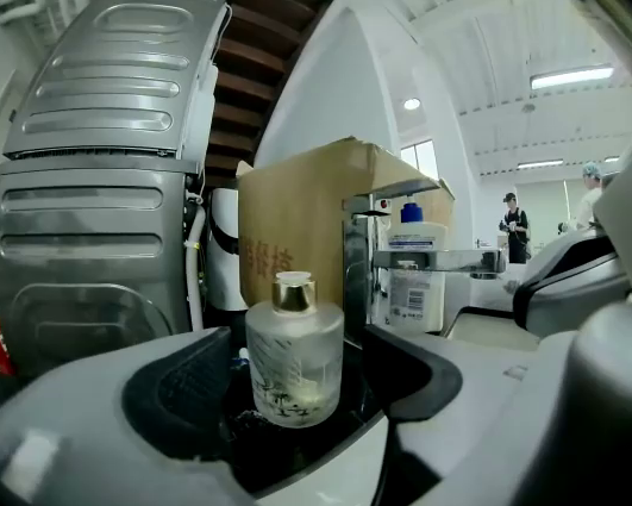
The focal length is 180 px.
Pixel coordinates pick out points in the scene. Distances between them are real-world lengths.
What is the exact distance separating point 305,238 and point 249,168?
1.484 ft

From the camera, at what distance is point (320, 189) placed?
0.281 meters

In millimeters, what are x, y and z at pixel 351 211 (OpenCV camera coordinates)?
(40, -46, 195)

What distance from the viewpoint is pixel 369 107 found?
0.776 m

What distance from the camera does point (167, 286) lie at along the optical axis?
28.6 cm

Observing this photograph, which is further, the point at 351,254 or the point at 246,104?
the point at 246,104

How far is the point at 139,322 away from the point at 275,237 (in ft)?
1.105

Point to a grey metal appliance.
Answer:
[89, 177]

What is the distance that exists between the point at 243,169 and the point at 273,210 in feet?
1.033

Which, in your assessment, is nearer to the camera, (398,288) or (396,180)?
(398,288)

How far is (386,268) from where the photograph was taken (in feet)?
0.565

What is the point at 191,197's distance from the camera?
345 millimetres

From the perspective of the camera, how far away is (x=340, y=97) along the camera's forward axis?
0.896 metres

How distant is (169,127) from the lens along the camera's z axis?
257mm

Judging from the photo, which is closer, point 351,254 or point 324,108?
point 351,254

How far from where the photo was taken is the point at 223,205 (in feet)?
3.129

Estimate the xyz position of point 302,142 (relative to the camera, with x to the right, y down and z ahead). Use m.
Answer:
(-0.084, -0.832, 1.209)

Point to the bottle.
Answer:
(293, 357)

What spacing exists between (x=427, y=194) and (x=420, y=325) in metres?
0.279
